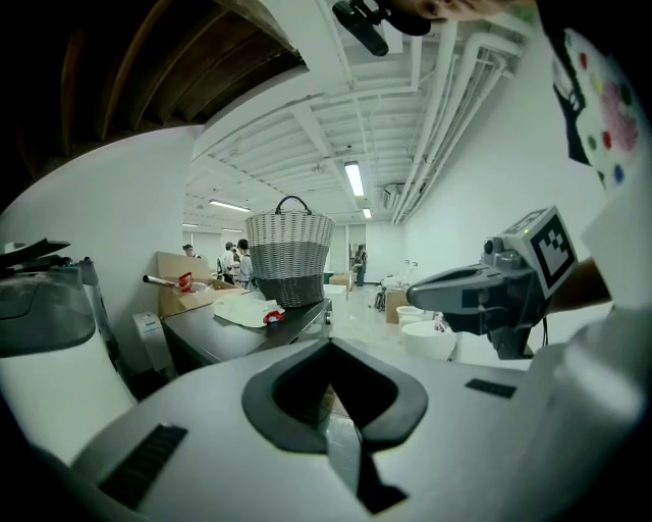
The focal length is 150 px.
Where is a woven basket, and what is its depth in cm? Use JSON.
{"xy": [288, 242], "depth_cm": 60.8}
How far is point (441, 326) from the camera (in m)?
1.433
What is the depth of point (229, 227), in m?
4.468
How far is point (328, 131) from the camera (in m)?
1.589
